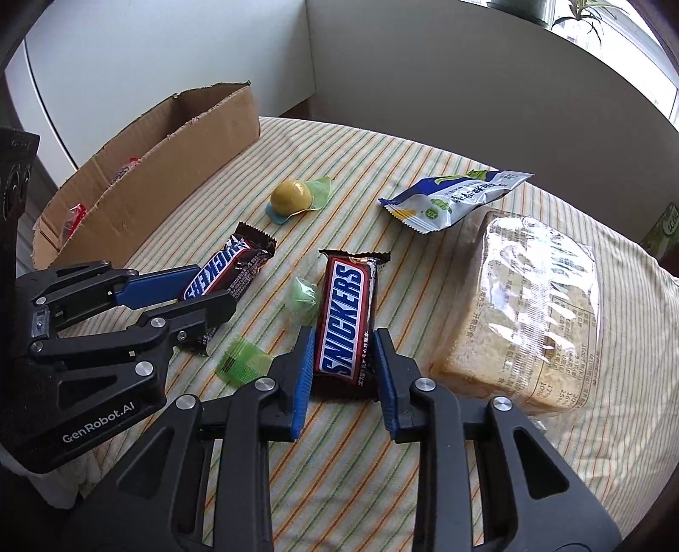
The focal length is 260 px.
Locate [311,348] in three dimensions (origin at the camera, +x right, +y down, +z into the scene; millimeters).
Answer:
(-12, 33, 104)

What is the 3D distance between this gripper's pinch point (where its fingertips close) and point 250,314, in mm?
54

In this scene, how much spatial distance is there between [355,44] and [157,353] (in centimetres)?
70.2

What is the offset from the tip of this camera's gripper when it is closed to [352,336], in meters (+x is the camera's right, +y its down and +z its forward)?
(0.004, -0.007, -0.017)

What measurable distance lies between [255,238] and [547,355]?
0.521 feet

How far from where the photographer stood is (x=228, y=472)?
0.137ft

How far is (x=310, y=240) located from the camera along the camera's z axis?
16.6 cm

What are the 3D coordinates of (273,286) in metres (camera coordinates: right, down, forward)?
(-0.039, 0.011, 0.149)

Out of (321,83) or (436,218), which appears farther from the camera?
(321,83)

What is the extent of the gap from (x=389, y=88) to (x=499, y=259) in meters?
0.614

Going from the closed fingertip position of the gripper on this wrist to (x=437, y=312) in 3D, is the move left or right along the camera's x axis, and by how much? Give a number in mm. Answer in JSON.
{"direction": "right", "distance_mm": 52}

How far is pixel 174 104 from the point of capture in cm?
24.9

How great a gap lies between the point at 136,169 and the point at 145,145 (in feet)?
0.584

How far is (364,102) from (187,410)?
732mm

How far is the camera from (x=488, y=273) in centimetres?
10.9

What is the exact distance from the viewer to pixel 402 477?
0.088 m

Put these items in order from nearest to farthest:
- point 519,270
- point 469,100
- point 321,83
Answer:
point 519,270 < point 469,100 < point 321,83

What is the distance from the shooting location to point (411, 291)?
5.60 inches

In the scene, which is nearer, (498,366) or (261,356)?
(498,366)

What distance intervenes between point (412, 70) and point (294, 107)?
0.350 metres

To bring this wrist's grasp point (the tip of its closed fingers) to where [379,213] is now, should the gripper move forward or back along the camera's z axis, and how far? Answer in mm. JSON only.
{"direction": "forward", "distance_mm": 45}

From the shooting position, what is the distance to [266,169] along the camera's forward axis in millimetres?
210

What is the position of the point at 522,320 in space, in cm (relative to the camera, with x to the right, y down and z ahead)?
(7.7, 2.2, 9.0)

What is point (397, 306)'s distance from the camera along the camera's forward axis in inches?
5.42

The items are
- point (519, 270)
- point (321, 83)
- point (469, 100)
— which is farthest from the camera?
point (321, 83)

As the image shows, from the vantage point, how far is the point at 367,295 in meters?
0.122

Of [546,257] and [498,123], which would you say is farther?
[498,123]
